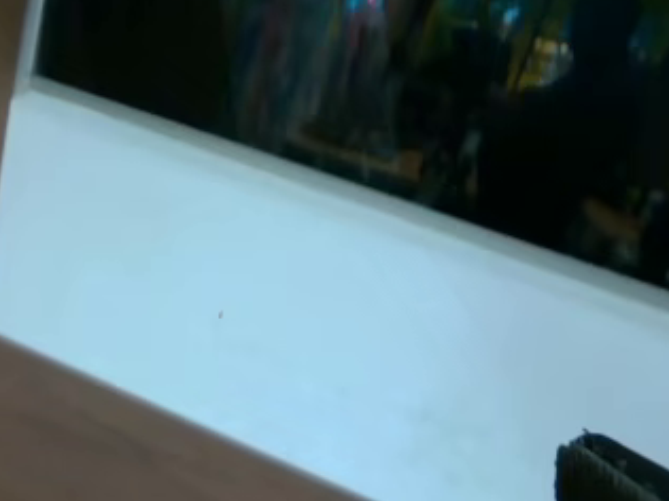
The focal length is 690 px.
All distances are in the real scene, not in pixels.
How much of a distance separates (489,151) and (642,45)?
0.184 metres

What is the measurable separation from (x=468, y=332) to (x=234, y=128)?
0.371m

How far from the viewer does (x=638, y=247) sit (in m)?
0.819

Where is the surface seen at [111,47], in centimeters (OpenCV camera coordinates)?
(-28.6, -26.1, 84.6)

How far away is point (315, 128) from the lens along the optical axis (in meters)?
0.837

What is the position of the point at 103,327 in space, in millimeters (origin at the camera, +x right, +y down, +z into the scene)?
(-324, 109, 931)

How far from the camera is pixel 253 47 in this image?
822 millimetres

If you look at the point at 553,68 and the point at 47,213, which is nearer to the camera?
the point at 553,68

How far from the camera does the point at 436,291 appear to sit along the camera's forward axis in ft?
2.731

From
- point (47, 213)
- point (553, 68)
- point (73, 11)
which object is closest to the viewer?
point (553, 68)

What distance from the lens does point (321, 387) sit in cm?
89.3

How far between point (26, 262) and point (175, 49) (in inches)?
14.53

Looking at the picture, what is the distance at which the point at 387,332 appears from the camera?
0.856 m

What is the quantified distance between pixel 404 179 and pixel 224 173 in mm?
217

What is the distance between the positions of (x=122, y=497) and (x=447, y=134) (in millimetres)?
559

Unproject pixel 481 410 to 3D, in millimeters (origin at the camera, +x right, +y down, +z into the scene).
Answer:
(169, 190, 863)

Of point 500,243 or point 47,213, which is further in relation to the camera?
point 47,213

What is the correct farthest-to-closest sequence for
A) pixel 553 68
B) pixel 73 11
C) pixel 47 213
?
pixel 47 213 > pixel 73 11 > pixel 553 68

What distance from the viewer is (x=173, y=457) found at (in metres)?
0.865

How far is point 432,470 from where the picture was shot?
89.7 centimetres

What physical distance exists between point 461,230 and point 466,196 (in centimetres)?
4.3

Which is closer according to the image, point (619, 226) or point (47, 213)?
point (619, 226)

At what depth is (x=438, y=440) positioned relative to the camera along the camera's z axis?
0.884 meters
